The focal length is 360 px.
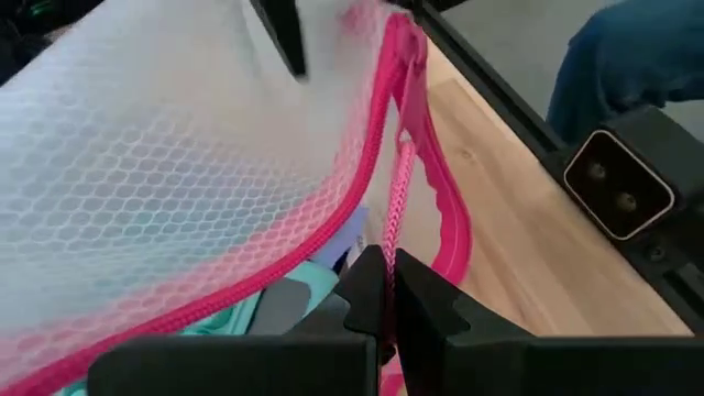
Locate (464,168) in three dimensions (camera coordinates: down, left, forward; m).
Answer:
(-0.019, -0.066, 0.214)

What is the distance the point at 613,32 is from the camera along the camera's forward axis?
0.475 meters

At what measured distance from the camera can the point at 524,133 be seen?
0.717 ft

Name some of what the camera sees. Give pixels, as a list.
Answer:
- zip [402, 121]

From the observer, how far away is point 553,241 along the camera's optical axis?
7.25 inches

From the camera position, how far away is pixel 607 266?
0.174 metres

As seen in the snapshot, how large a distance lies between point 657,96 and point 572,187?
1.538 ft

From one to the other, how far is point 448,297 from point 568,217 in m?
0.151

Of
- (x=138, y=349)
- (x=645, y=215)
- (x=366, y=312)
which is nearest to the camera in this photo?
(x=138, y=349)

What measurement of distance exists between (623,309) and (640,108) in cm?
9.1

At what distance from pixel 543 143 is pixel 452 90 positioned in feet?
0.228

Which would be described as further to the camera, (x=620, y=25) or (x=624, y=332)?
(x=620, y=25)

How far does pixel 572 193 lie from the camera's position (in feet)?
0.609

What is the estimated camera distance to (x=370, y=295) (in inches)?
2.86

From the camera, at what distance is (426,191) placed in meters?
0.209

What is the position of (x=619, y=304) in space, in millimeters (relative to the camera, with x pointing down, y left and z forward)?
(48, -124, 165)

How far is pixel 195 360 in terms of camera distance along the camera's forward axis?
0.113 ft

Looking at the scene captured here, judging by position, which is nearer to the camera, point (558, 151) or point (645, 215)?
point (645, 215)
